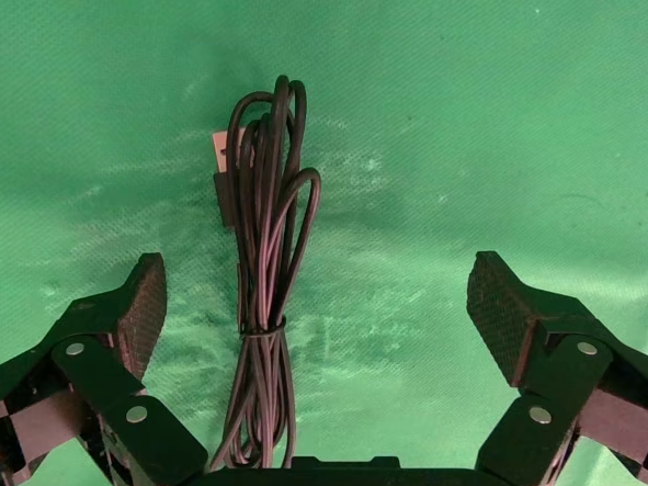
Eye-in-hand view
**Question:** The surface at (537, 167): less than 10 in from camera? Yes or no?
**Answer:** Yes

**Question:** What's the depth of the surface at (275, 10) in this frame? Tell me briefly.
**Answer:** Depth: 4.9 in.

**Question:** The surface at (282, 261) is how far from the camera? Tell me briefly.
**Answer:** Depth: 5.6 in.

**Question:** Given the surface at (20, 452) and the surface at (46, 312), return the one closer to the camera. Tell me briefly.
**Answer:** The surface at (20, 452), I think.

